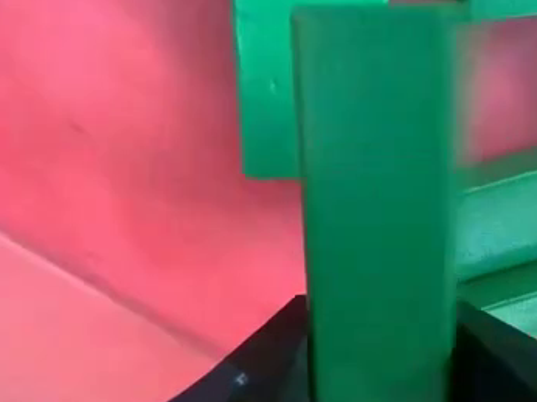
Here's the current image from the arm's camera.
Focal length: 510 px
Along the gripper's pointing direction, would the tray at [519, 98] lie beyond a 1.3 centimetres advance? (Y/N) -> Y
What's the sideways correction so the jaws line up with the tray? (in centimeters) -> right by 3.2
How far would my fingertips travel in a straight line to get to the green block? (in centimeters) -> 3.7
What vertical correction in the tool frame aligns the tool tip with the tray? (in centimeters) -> up by 4.3
